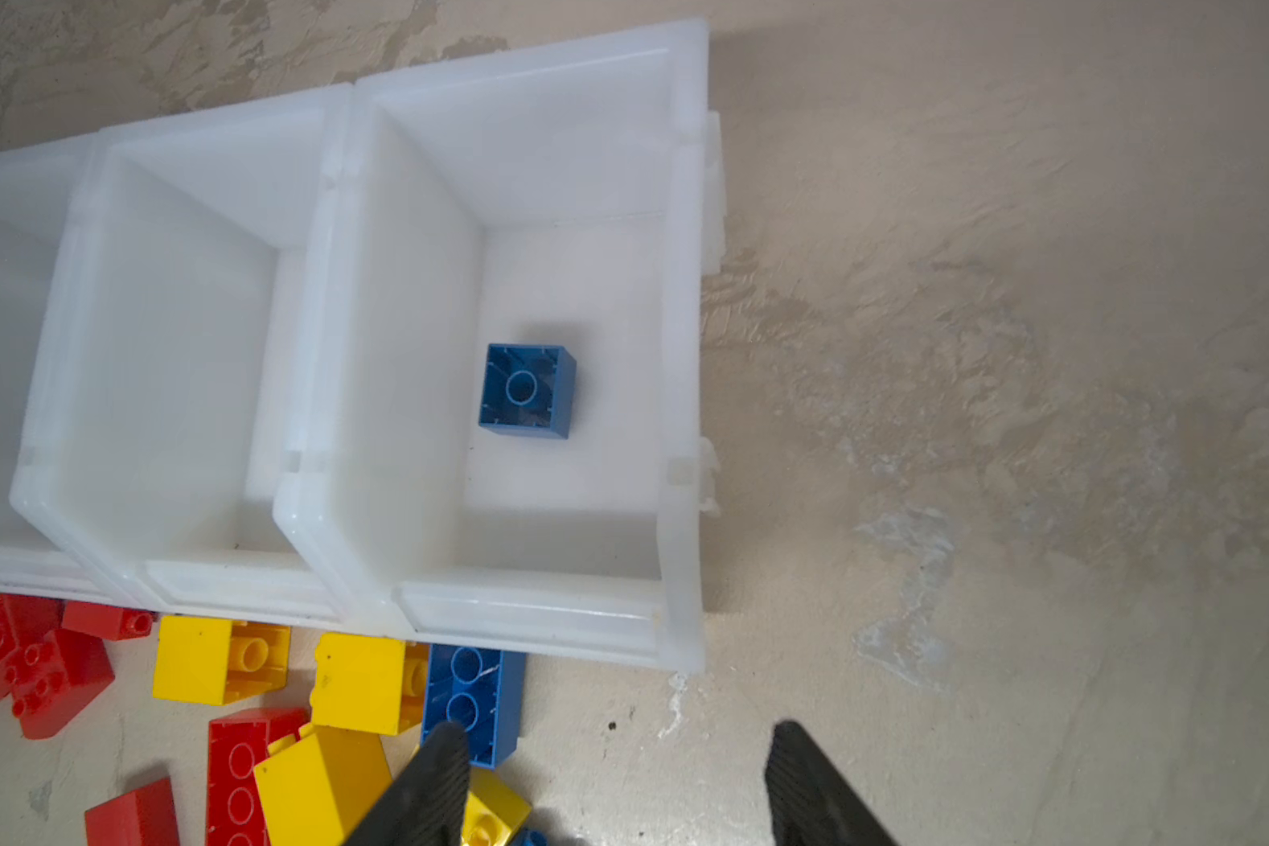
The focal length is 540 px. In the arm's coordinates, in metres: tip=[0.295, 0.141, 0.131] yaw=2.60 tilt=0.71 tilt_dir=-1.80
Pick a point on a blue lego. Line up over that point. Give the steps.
Blue lego: pixel (527, 375)
Going straight down, the gripper lands at: (701, 664)
Gap right in the picture ≈ -0.063 m
Gap up in the picture ≈ 0.105 m
Picture right, in the arm's axes = (cos(yaw), sin(yaw)) = (cos(2.60), sin(2.60)) = (-0.857, 0.516)
Picture up, in the arm's axes = (-sin(yaw), cos(yaw)) = (-0.516, -0.857)
Move = gap right × picture right + gap up × picture up = -0.063 × (-0.857, 0.516) + 0.105 × (-0.516, -0.857) = (0.000, -0.122) m
Goal = tip + move = (0.295, 0.141) + (0.000, -0.122) = (0.295, 0.019) m
Distance to move = √(0.000² + (-0.122)²) = 0.122 m
Lined up already (within 0.02 m)? 0.122 ≥ 0.02, so no
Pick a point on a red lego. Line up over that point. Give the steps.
Red lego: pixel (131, 825)
Going straight down, the gripper lands at: (701, 664)
Gap right in the picture ≈ -0.260 m
Gap up in the picture ≈ -0.075 m
Picture right, in the arm's axes = (cos(yaw), sin(yaw)) = (cos(2.60), sin(2.60)) = (-0.857, 0.516)
Picture up, in the arm's axes = (-sin(yaw), cos(yaw)) = (-0.516, -0.857)
Move = gap right × picture right + gap up × picture up = -0.260 × (-0.857, 0.516) + (-0.075) × (-0.516, -0.857) = (0.262, -0.070) m
Goal = tip + move = (0.295, 0.141) + (0.262, -0.070) = (0.557, 0.071) m
Distance to move = √(0.262² + (-0.070)²) = 0.271 m
Lined up already (within 0.02 m)? 0.271 ≥ 0.02, so no
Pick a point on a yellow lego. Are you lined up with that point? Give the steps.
Yellow lego: pixel (222, 661)
Going straight down, the gripper lands at: (701, 664)
Gap right in the picture ≈ -0.196 m
Gap up in the picture ≈ -0.002 m
Picture right, in the arm's axes = (cos(yaw), sin(yaw)) = (cos(2.60), sin(2.60)) = (-0.857, 0.516)
Picture up, in the arm's axes = (-sin(yaw), cos(yaw)) = (-0.516, -0.857)
Move = gap right × picture right + gap up × picture up = -0.196 × (-0.857, 0.516) + (-0.002) × (-0.516, -0.857) = (0.169, -0.099) m
Goal = tip + move = (0.295, 0.141) + (0.169, -0.099) = (0.464, 0.042) m
Distance to move = √(0.169² + (-0.099)²) = 0.196 m
Lined up (within 0.02 m)? 0.196 ≥ 0.02, so no
